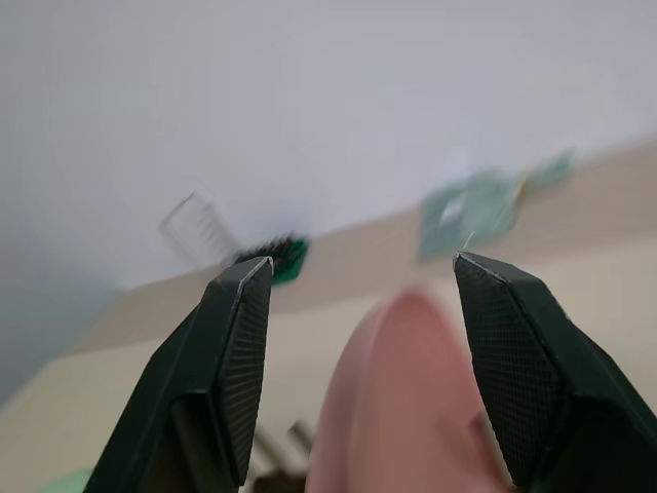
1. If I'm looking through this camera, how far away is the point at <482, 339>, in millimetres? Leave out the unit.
85
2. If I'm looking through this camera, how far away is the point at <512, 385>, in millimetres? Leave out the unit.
71
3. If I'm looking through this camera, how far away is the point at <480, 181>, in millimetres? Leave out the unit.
508
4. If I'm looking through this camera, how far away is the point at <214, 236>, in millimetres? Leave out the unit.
741
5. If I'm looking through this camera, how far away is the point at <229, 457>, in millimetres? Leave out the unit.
66
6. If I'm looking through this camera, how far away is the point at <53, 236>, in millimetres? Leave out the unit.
837
